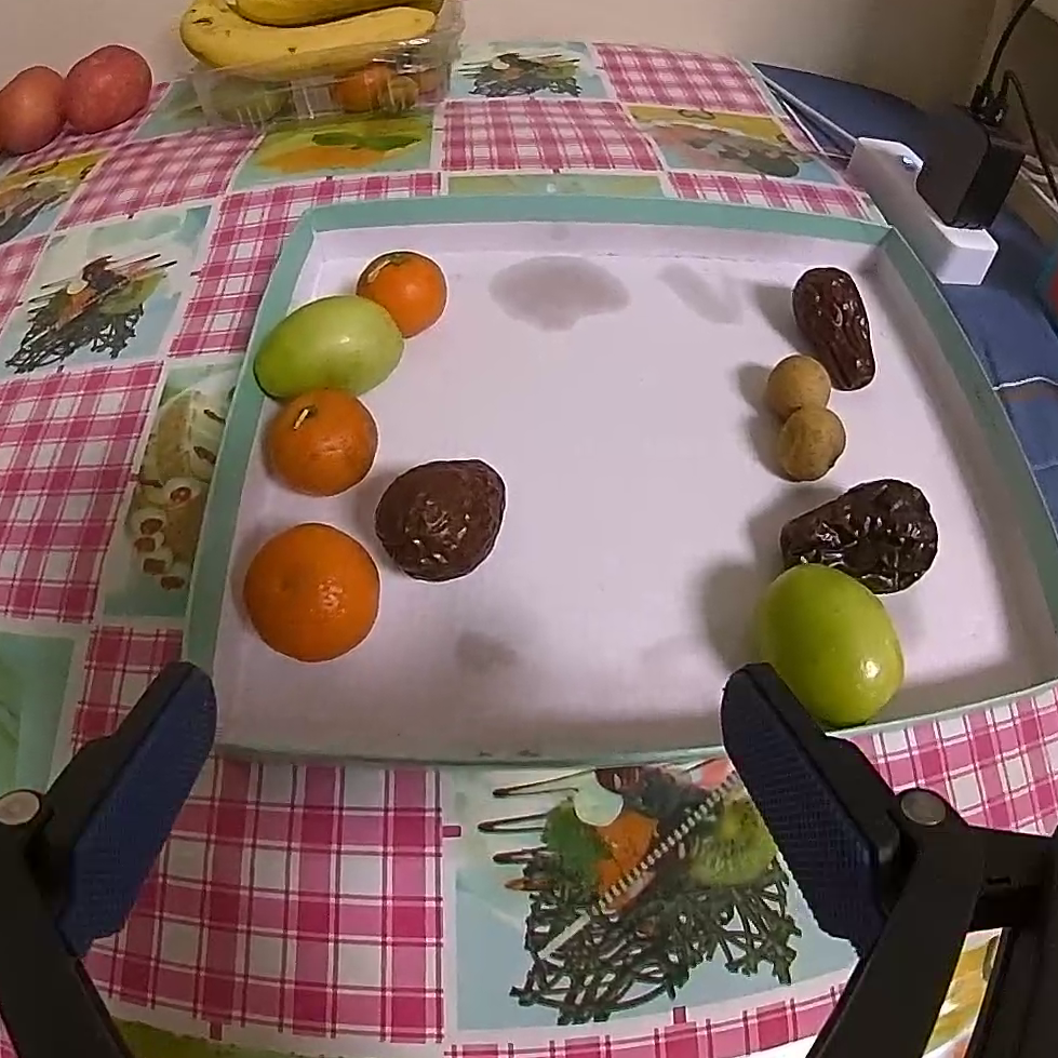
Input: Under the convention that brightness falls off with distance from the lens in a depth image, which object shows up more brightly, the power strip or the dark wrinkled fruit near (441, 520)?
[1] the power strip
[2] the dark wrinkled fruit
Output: 2
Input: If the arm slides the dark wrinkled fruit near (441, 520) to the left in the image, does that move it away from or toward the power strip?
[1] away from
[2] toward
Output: 1
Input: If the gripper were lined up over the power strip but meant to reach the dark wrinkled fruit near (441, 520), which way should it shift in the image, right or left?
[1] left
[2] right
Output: 1
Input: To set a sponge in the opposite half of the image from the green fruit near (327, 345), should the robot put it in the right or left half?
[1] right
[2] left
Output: 1
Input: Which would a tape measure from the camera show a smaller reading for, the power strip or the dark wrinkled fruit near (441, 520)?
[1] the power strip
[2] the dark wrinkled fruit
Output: 2
